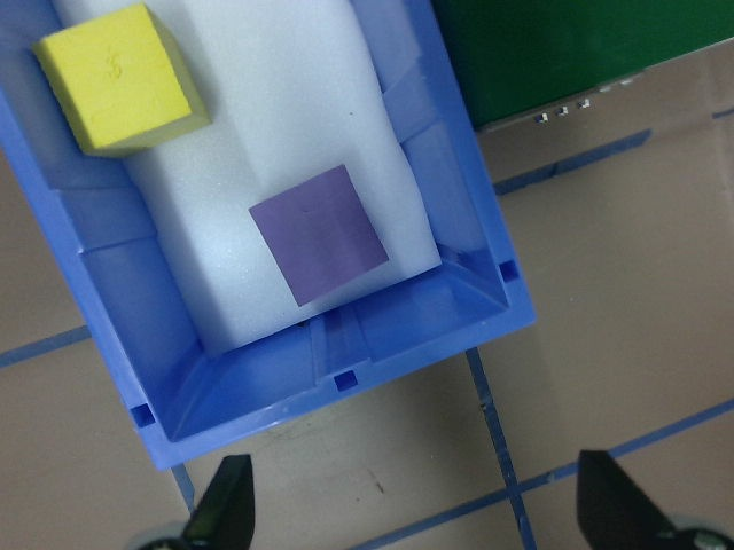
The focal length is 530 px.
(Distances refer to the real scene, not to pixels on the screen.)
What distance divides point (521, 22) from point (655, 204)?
0.195m

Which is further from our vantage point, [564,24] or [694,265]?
[694,265]

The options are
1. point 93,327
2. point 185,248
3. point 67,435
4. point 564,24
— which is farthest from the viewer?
point 67,435

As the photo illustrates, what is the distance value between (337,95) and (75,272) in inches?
7.54

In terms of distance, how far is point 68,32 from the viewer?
26.9cm

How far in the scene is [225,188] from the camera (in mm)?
345

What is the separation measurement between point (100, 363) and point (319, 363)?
0.202 metres

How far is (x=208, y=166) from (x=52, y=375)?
0.197 meters

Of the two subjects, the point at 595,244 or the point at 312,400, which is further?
the point at 595,244

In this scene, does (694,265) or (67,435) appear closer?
(67,435)

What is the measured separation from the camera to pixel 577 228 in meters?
0.412

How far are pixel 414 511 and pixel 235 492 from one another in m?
0.347

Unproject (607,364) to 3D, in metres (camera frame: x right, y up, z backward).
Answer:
(0.192, -0.073, -0.432)

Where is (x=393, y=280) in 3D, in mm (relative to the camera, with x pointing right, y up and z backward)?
(16, -3, -367)

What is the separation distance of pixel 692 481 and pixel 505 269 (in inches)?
13.26

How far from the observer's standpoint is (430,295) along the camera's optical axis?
0.341 metres

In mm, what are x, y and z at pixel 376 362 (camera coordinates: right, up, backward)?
(3, -44, -265)

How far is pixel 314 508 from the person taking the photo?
1.391 feet

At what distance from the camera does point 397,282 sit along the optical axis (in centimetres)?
36.8

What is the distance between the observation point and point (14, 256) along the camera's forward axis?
0.372m

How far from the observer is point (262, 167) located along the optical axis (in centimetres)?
34.6

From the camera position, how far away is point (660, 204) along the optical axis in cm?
41.6

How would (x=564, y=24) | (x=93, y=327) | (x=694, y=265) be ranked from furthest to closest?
(x=694, y=265) → (x=564, y=24) → (x=93, y=327)
